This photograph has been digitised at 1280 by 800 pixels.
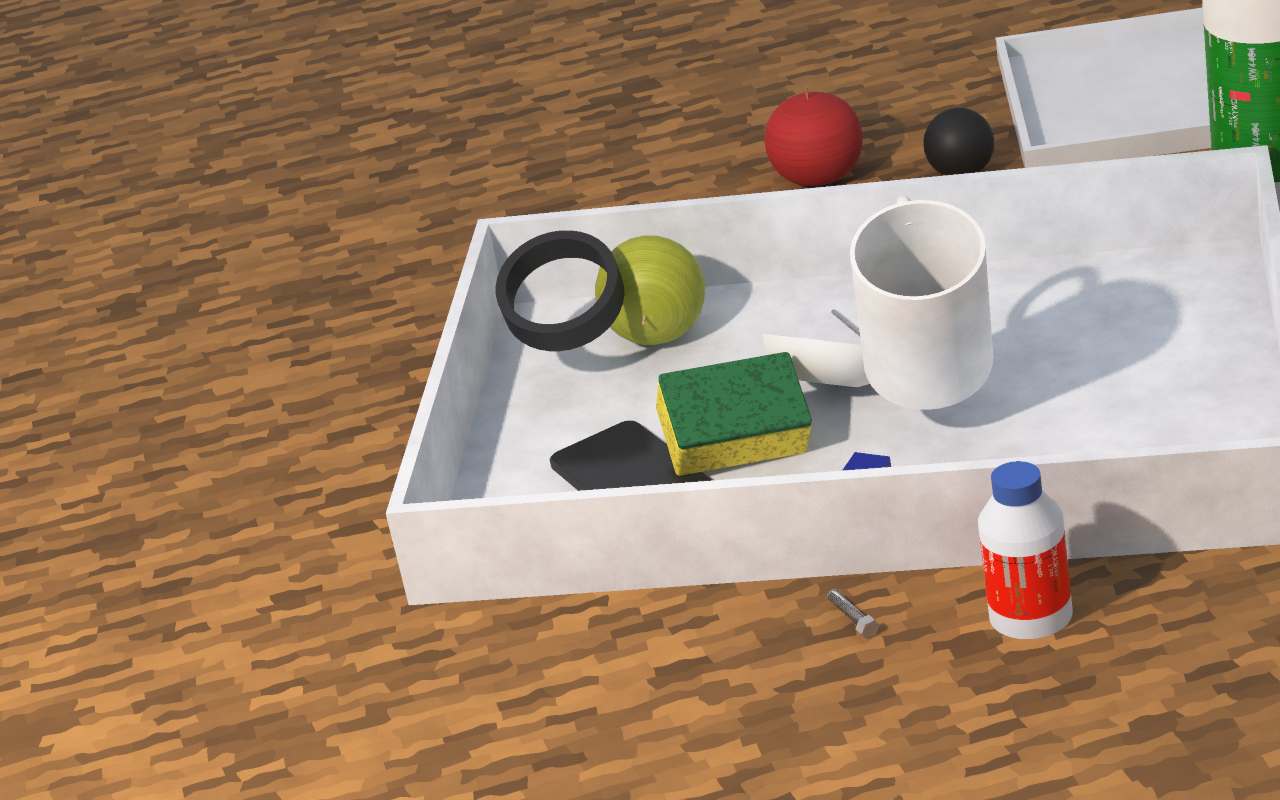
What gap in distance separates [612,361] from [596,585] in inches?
11.44

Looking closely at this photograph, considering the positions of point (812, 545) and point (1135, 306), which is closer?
point (812, 545)

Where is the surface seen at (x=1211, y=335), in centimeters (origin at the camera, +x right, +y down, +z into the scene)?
(40.7, -4.6, 200.4)

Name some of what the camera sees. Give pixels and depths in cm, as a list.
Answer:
- sponge [733,413]: 192.9 cm
- mug [927,330]: 185.5 cm

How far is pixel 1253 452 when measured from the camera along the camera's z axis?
1.75 meters

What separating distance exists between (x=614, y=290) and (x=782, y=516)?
0.29 m

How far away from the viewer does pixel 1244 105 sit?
2.08 m

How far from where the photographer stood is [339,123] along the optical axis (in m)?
2.55

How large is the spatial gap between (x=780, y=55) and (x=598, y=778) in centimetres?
99.5

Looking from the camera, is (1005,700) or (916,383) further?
(916,383)

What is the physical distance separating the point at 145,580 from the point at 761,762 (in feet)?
1.67

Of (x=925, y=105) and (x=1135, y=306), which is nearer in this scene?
(x=1135, y=306)

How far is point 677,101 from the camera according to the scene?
2.48 meters

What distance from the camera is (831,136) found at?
2.25 meters

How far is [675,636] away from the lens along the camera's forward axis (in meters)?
1.81

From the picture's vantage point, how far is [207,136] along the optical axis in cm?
257.4

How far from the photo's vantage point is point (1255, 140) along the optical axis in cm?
208.6

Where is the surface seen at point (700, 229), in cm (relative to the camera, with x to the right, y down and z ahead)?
(4.6, -13.1, 215.5)
